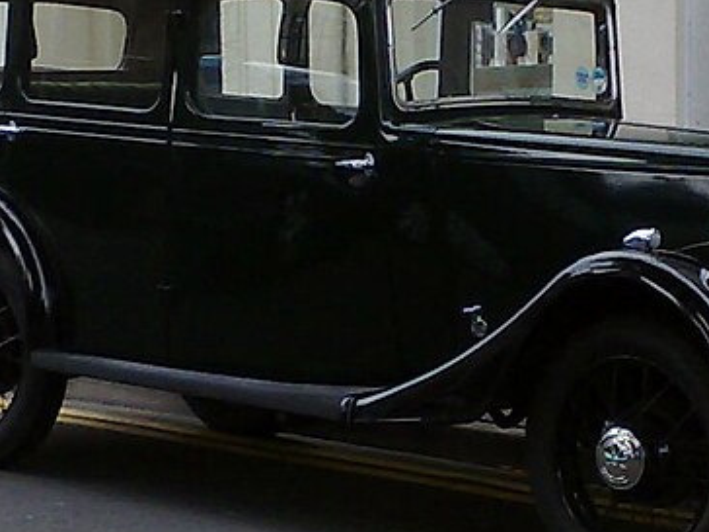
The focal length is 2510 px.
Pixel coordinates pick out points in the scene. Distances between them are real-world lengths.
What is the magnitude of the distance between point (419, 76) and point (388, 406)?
1065 mm

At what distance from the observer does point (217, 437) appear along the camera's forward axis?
32.0ft

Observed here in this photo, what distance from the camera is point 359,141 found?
7904 millimetres

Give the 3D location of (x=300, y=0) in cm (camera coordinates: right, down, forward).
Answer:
(-17, -86, 816)

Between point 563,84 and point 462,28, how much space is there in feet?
1.58

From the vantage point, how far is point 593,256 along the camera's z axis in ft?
23.7

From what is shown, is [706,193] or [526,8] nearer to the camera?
[706,193]

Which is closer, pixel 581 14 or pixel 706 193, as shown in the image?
pixel 706 193

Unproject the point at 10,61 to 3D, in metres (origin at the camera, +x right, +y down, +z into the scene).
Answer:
(-1.23, -0.73, 9.01)

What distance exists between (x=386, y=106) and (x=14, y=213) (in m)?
1.65

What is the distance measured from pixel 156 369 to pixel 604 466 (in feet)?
6.22

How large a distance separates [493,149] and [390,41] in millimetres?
543

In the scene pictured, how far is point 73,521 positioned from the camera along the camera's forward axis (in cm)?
821

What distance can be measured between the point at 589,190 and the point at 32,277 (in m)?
2.24

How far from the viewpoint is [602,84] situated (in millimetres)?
8739

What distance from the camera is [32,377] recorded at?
28.9 feet

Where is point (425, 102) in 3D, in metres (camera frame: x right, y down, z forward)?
(0.23, -0.52, 7.94)

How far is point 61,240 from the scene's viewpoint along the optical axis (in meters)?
8.74

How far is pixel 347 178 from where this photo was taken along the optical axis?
312 inches

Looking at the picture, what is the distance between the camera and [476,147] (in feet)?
25.2

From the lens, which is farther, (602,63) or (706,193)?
(602,63)
